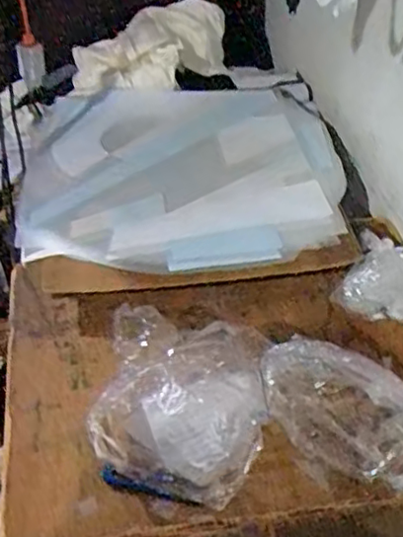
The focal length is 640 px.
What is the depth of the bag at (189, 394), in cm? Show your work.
Opposite edges: (222, 320), (177, 497)
Physical span ≈ 20.5 cm
Span in the image = √((222 − 177)² + (497 − 320)²) = 183 px
Distance from the camera = focal length × physical span ÷ span in the image = 640 × 20.5 ÷ 183 = 71.7 cm
